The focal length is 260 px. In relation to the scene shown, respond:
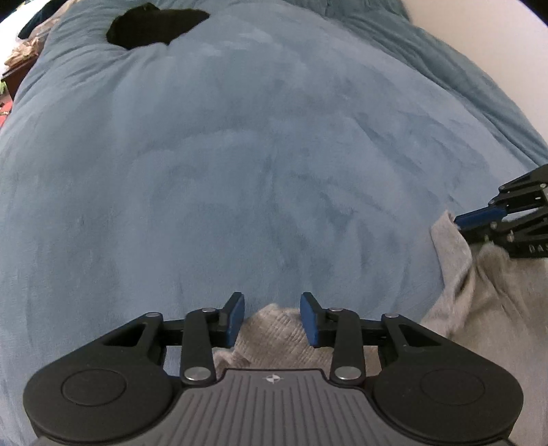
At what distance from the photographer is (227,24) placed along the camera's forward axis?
40.1cm

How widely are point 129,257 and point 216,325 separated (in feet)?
0.415

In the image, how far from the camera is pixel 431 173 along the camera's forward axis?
0.816 ft

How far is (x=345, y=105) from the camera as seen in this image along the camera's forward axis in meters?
0.283

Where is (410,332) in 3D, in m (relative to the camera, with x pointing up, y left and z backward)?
(-0.035, -0.049, -0.082)

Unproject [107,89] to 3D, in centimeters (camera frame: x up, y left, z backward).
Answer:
(22.6, 26.3, -27.4)

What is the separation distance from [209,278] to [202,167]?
0.107 m

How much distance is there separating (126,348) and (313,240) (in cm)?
16.3

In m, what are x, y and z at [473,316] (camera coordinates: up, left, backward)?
(-0.073, -0.182, -0.180)

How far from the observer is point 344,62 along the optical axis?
326 millimetres

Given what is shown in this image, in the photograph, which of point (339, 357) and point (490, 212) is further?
point (490, 212)

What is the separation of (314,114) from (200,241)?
19.6 centimetres

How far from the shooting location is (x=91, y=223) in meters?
0.181

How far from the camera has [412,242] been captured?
21.1 cm

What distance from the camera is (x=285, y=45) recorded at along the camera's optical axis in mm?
343

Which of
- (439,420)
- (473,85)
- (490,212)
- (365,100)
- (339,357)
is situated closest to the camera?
(439,420)

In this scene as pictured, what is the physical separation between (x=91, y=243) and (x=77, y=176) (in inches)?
3.41

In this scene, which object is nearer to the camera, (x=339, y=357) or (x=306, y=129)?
(x=339, y=357)

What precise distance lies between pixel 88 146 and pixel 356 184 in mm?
296

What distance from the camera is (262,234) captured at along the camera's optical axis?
0.665 ft

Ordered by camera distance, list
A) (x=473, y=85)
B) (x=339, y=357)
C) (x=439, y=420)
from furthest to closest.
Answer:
(x=473, y=85), (x=339, y=357), (x=439, y=420)

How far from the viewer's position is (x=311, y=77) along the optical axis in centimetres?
30.3

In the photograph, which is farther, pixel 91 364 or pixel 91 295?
pixel 91 295
